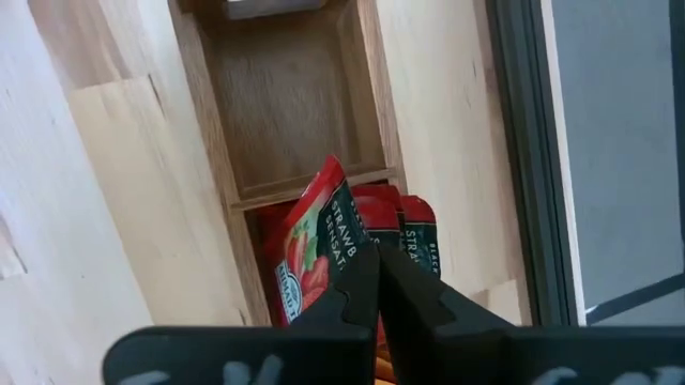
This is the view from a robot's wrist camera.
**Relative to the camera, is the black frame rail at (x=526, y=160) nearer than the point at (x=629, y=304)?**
yes

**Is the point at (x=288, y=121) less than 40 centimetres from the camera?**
yes

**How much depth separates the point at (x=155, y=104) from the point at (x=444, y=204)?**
4.5 centimetres

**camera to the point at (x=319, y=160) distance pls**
18.8 centimetres

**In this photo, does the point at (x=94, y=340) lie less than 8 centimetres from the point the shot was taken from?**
no

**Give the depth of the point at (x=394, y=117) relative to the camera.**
18.9 centimetres

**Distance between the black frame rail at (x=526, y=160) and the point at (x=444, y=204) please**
5.6 centimetres

